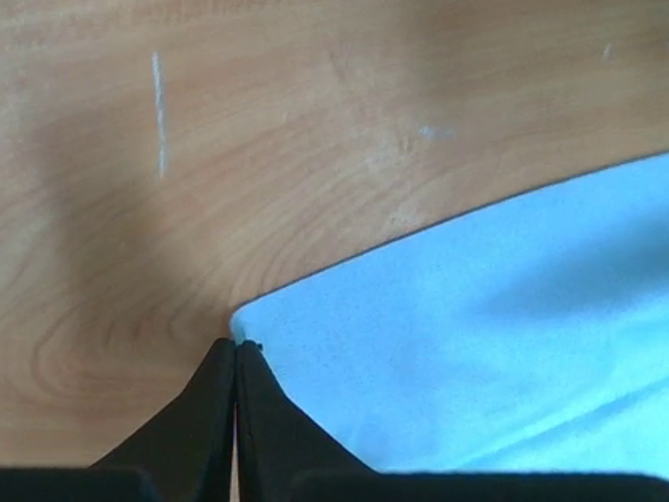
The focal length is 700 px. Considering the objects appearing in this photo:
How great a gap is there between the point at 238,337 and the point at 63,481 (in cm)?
11.7

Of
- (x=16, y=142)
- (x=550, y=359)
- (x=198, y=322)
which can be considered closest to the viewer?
(x=16, y=142)

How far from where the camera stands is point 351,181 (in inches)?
5.70

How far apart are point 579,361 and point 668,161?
0.161 feet

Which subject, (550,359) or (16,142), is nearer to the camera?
(16,142)

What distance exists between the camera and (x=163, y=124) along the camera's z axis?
131 millimetres

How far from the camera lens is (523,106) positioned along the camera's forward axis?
14.9cm

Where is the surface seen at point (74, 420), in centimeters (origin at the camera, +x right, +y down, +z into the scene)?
(-5.7, 3.7, 14.6)

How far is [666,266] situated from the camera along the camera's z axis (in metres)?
0.17

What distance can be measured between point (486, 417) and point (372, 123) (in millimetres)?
78

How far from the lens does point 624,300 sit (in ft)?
0.56

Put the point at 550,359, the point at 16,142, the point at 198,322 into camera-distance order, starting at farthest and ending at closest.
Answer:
the point at 550,359 > the point at 198,322 > the point at 16,142

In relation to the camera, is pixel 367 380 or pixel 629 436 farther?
pixel 629 436

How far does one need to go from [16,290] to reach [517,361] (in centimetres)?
11.4

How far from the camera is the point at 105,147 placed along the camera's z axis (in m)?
0.13

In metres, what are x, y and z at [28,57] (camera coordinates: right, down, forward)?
(-0.056, -0.035, 0.120)

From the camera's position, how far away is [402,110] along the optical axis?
0.469ft

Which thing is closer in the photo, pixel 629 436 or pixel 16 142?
pixel 16 142

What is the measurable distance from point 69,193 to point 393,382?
0.08 m

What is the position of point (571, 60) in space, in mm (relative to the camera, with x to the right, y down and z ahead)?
(47, -38, 149)

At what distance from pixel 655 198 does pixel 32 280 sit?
135mm

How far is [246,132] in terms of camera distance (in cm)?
13.6

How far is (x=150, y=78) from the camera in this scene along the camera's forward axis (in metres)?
0.13
